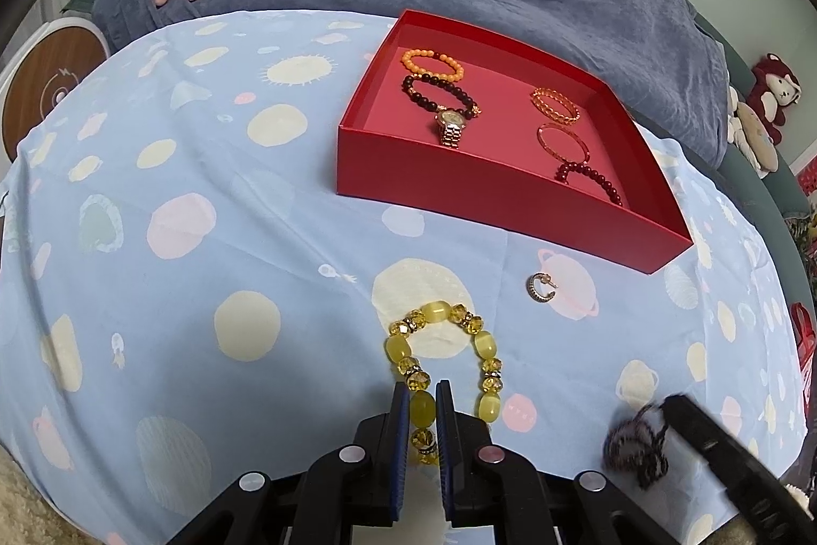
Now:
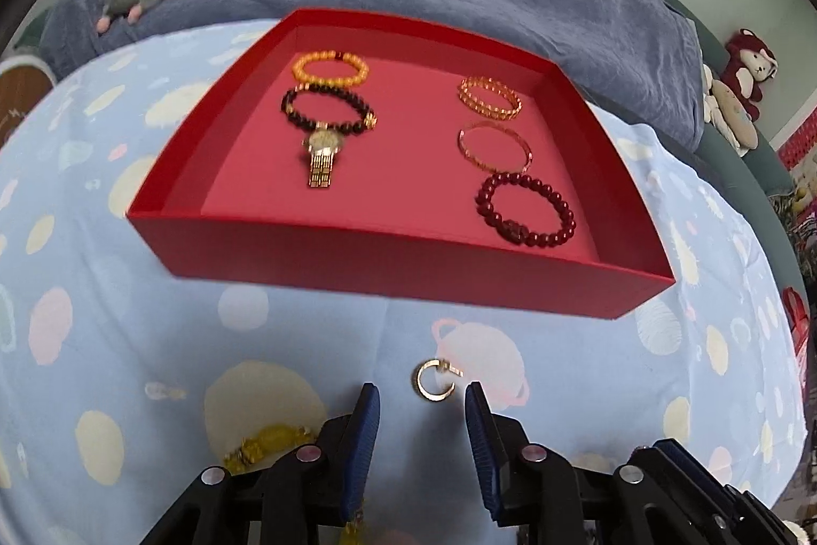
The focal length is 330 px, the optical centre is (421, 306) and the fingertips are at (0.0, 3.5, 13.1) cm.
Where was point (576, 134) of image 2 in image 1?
[621, 140]
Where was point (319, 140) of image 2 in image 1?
[449, 117]
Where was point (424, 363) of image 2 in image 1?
[535, 275]
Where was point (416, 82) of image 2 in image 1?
[499, 86]
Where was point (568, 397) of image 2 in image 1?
[623, 319]
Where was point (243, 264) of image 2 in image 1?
[403, 190]
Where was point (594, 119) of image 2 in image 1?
[635, 129]
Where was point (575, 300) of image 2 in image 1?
[626, 252]
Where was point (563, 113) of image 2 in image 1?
[610, 123]
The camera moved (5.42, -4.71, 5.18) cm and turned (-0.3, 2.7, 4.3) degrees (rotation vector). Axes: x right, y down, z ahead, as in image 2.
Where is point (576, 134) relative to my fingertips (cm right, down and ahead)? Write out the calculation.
Same point in image 1: (621, 140)
Lens distortion: too large to triangulate
Depth by eye ≈ 20.7 cm
Right of the camera ≈ 11.9 cm
Down from the camera ≈ -13.1 cm
Offset = (right, down, depth) − fingertips = (11.9, -13.1, 20.7) − (0.0, 3.5, 13.1) = (11.9, -16.6, 7.6) cm
Would the fingertips close on that exact spot? no
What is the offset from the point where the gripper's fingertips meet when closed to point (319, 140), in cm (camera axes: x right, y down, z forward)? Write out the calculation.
Same point in image 1: (449, 117)
Lens distortion: too large to triangulate
Depth by eye ≈ 15.5 cm
Right of the camera ≈ -5.5 cm
Down from the camera ≈ -8.9 cm
Offset = (right, down, depth) − fingertips = (-5.5, -8.9, 15.5) − (0.0, 3.5, 13.1) = (-5.5, -12.4, 2.4) cm
Would the fingertips close on that exact spot? no
